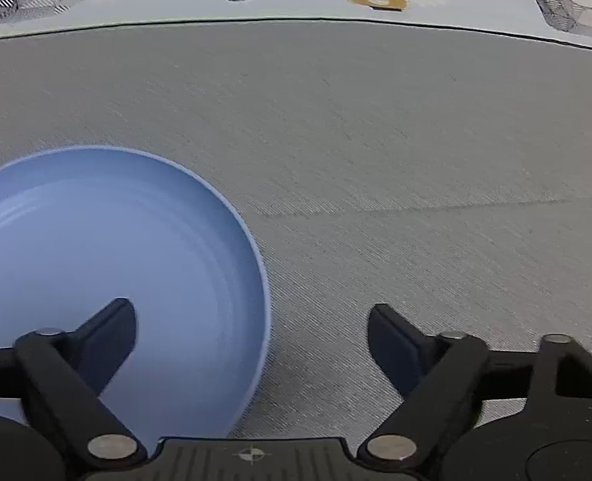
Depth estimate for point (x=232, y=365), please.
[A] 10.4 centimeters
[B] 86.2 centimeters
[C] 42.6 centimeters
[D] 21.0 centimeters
[D]
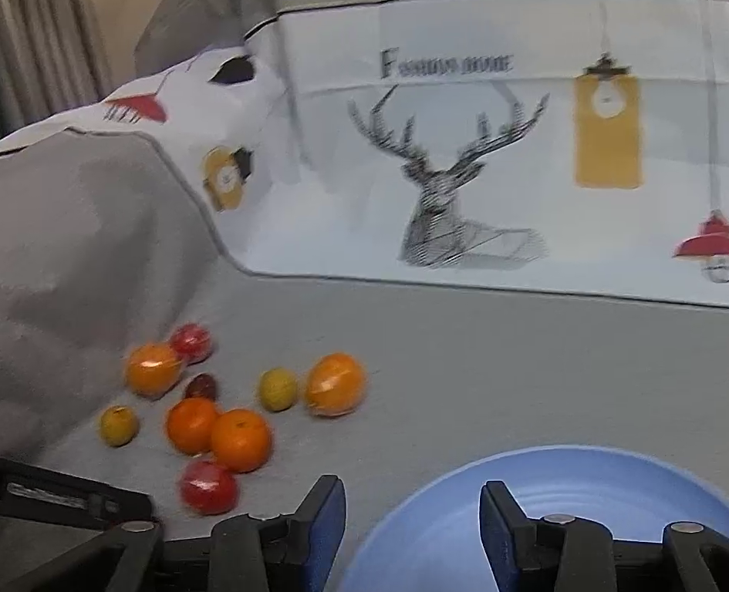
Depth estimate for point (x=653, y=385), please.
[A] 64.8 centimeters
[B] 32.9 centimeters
[B]
